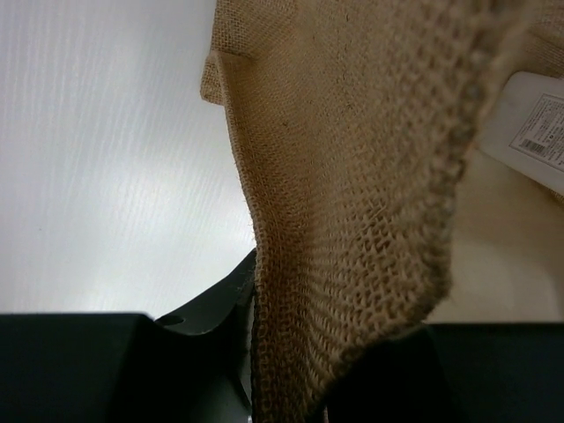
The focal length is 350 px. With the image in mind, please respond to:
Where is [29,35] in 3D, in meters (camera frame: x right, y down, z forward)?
(-0.157, -0.108, 0.208)

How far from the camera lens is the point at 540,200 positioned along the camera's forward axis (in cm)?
29.3

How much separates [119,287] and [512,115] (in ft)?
1.24

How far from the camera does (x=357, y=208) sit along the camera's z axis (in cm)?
8.7

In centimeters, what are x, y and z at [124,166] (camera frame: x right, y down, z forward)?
(-12.1, -3.4, 25.6)

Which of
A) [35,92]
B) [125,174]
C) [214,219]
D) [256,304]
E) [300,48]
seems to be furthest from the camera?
[214,219]

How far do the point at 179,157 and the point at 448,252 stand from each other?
0.775ft

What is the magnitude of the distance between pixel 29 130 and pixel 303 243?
224mm

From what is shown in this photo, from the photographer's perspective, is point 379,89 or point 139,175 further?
point 139,175

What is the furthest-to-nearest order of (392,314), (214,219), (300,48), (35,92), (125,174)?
(214,219) → (125,174) → (35,92) → (300,48) → (392,314)

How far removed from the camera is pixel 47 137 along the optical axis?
0.765ft

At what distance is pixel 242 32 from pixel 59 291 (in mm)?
250

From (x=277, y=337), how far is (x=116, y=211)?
0.737ft

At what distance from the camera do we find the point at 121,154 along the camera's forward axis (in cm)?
25.2

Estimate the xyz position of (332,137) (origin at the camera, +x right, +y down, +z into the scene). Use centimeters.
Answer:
(1.6, -2.6, 11.9)

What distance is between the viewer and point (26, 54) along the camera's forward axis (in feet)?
0.69

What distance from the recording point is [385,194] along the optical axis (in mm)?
79

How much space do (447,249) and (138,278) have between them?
28.7 centimetres

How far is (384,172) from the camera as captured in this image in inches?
3.22

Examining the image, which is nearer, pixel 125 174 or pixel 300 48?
pixel 300 48

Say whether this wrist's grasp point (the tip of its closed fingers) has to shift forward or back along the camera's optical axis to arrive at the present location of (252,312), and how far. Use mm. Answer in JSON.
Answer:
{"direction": "back", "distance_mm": 63}

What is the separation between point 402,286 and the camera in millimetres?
64

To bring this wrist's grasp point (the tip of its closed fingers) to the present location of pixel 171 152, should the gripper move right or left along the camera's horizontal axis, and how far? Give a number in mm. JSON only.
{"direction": "left", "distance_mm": 88}

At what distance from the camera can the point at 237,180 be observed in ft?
0.94

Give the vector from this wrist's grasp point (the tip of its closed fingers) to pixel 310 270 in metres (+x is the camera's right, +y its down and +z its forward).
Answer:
(0.006, -0.003, -0.052)

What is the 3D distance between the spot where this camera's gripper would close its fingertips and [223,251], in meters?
0.17

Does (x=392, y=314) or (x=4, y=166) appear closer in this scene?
(x=392, y=314)
